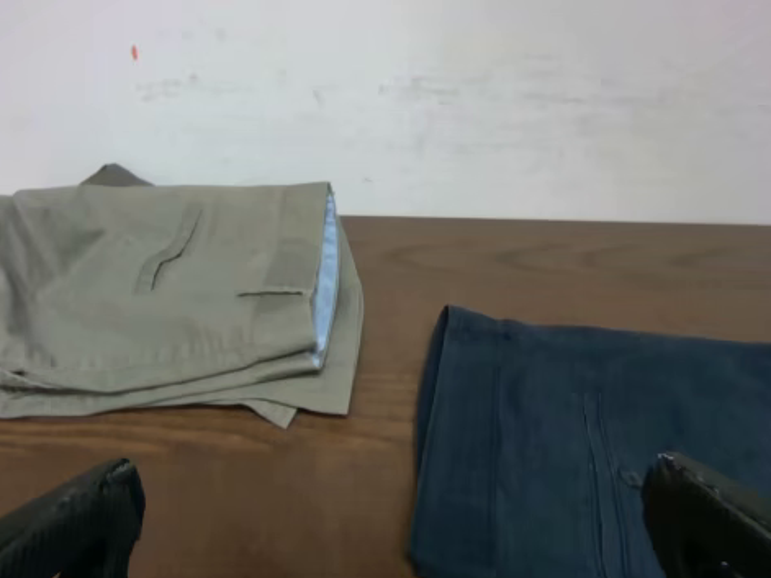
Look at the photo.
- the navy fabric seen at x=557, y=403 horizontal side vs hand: right
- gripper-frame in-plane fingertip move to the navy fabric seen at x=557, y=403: right: 105 millimeters, then down: 142 millimeters
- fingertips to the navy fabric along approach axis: 208 millimeters
